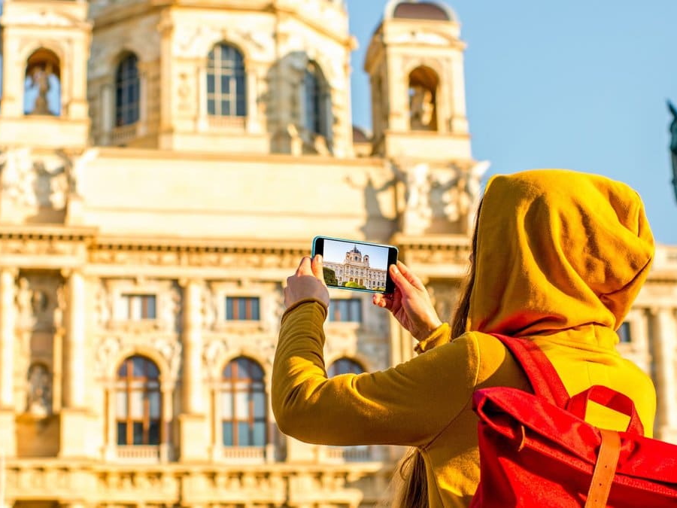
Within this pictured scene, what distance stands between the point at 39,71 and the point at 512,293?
35.0 metres

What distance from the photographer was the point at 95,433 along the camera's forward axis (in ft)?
107

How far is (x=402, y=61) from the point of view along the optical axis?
3759 cm

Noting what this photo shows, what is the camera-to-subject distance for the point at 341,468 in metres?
32.5

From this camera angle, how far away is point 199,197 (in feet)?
115

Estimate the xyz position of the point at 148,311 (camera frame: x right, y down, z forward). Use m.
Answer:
(-4.72, 1.44, 33.98)

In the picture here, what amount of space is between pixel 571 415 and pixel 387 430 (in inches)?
17.7

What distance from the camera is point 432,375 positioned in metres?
3.14

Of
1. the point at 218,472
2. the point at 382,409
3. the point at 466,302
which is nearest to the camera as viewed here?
the point at 382,409

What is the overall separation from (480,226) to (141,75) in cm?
3683

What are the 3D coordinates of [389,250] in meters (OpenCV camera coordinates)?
(0.14, -0.01, 3.88)

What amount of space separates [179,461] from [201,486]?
2.82ft

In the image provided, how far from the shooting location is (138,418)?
33194mm

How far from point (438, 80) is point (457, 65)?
0.66m

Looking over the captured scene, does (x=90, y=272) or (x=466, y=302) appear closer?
(x=466, y=302)

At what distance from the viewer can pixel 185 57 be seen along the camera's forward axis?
38950mm

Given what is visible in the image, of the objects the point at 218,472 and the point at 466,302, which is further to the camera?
the point at 218,472

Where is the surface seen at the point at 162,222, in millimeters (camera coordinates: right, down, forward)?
(-4466, -803, 34792)

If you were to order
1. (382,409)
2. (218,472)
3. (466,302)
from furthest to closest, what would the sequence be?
1. (218,472)
2. (466,302)
3. (382,409)

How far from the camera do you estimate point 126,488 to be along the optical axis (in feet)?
104

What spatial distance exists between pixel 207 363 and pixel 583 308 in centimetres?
3076

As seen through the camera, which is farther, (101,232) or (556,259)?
(101,232)

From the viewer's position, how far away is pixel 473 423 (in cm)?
324
